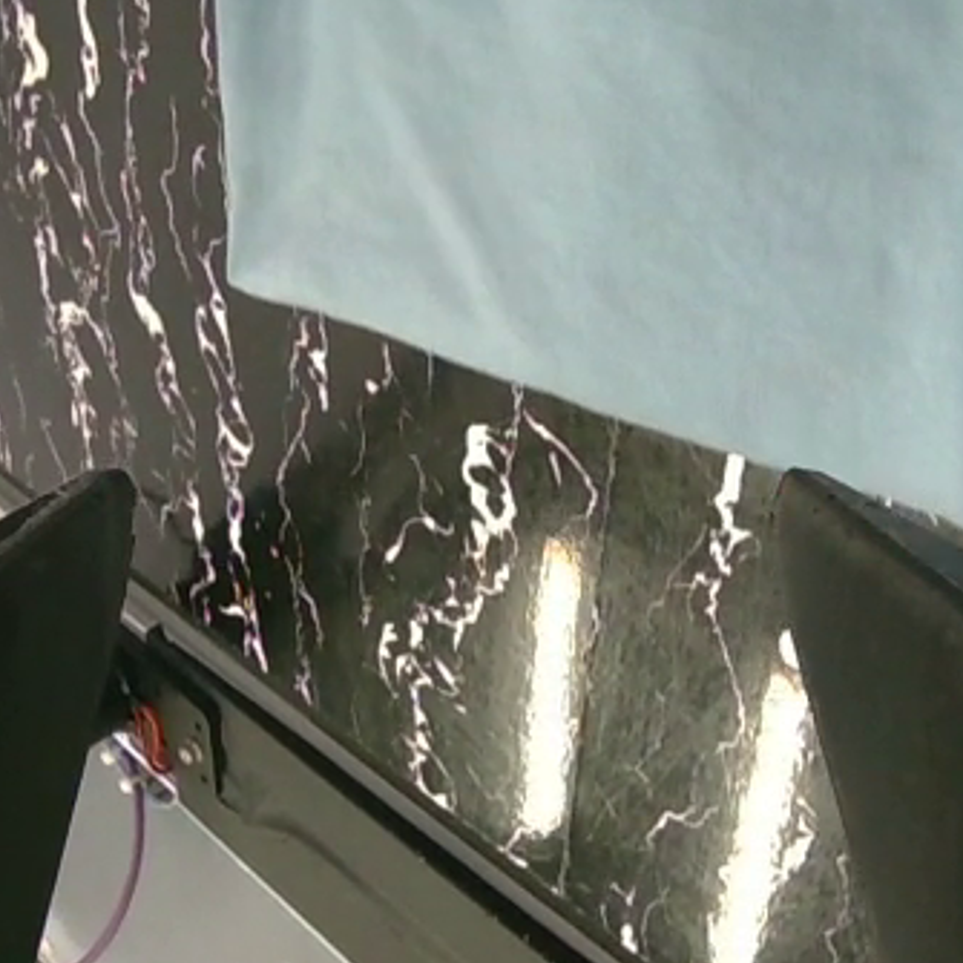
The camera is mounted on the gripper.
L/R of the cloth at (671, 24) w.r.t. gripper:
right
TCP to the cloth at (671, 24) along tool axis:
144 mm
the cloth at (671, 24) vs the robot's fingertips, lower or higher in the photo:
higher
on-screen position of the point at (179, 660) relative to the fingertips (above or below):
below
